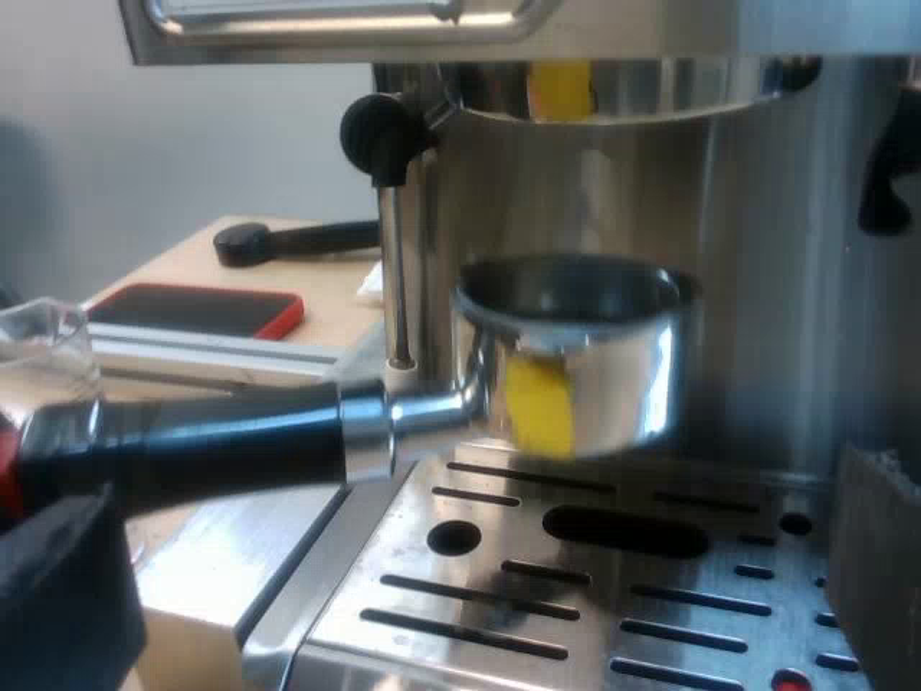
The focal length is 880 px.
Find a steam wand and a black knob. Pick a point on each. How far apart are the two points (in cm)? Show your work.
Steam wand: at (390, 259), depth ≈ 32.1 cm
Black knob: at (379, 133), depth ≈ 29.8 cm
Offset in the image plane ≈ 4.0 cm
Depth offset = 32.1 - 29.8 = 2.3 cm
Total distance = √(offset in the image plane² + depth offset²) = √(4.0² + 2.3²) = 4.6 cm
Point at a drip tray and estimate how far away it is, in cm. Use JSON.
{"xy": [605, 590], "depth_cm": 27.7}
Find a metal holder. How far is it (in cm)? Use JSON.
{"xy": [576, 360], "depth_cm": 20.6}
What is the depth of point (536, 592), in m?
0.279
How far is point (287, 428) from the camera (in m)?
0.211
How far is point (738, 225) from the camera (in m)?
0.287
